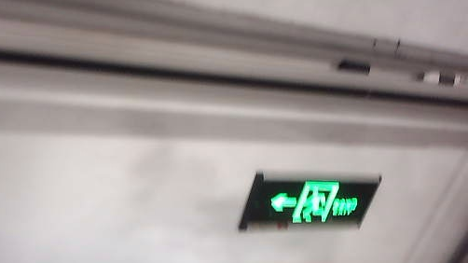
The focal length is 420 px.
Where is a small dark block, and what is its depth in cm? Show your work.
Position in the image: (353, 67)
Edge pixels: (338, 63), (369, 69)
Apparent size = sqrt((369 - 338)**2 + (69 - 63)**2) = 32 px
True size ~ 3.5 cm
Distance = focal length * true size / apparent size = 420 * 3.5 / 32 = 45.9 cm
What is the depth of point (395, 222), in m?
1.240
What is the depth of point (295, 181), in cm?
100.7
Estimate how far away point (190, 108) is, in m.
0.817
